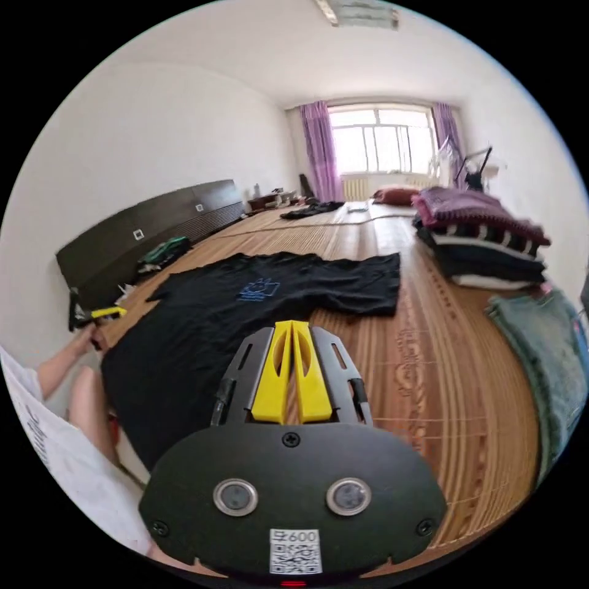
Operator: How far does the camera sit from the spot at pixel 328,183? (in m) Digits only.
Robot: 4.44
Operator: Quick one: depth of the spot at pixel 191,400? (in m) Digits only.
Robot: 0.34
Operator: How far off is the spot at pixel 328,183 from the spot at pixel 191,400? (in m) Digits only.
Robot: 5.77
Operator: How far is the spot at pixel 394,307 away from the spot at pixel 277,215? (in m) Digits only.
Robot: 2.17
